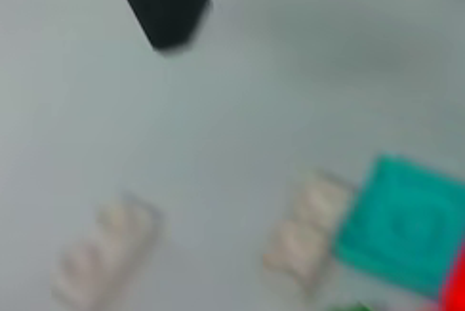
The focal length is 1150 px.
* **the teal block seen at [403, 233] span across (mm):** 30
